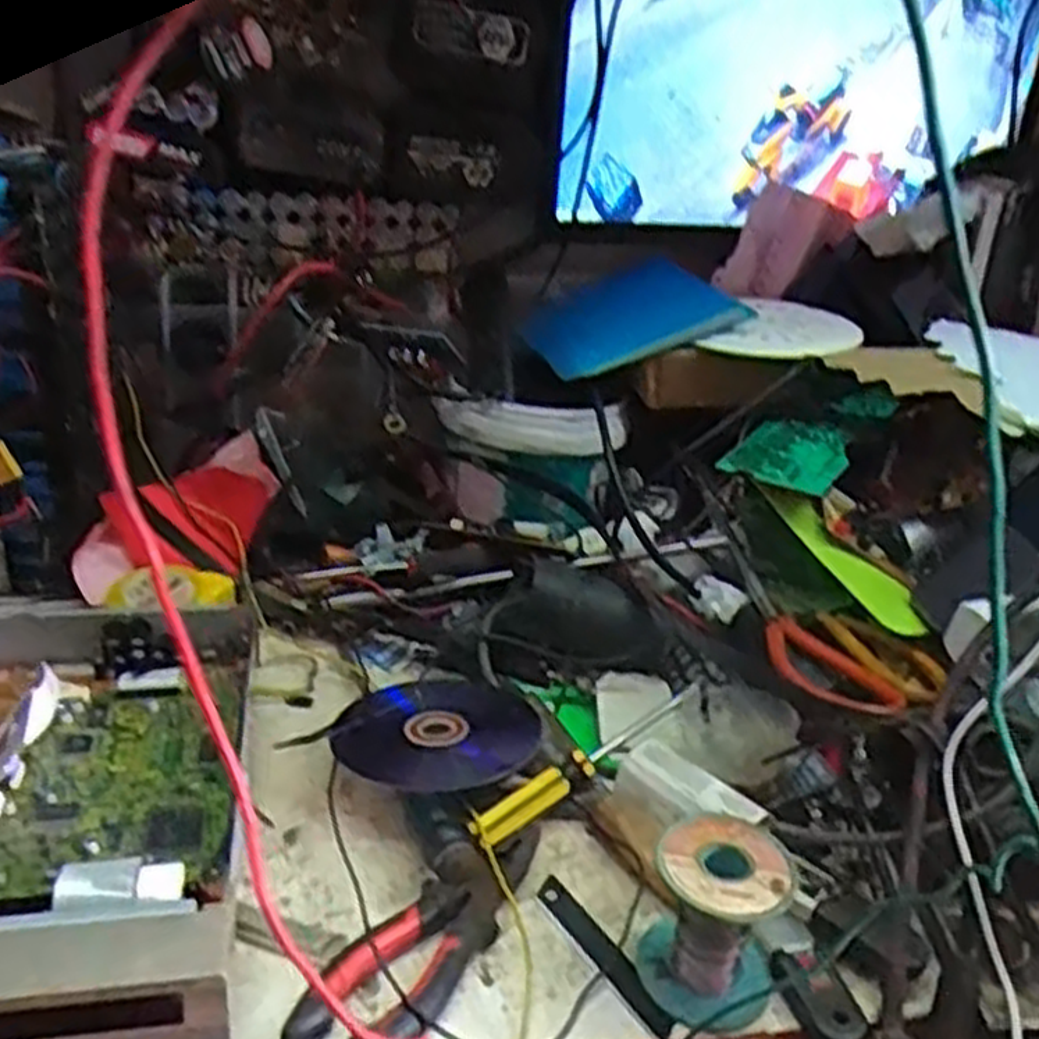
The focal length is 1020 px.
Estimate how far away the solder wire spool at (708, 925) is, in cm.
46.0
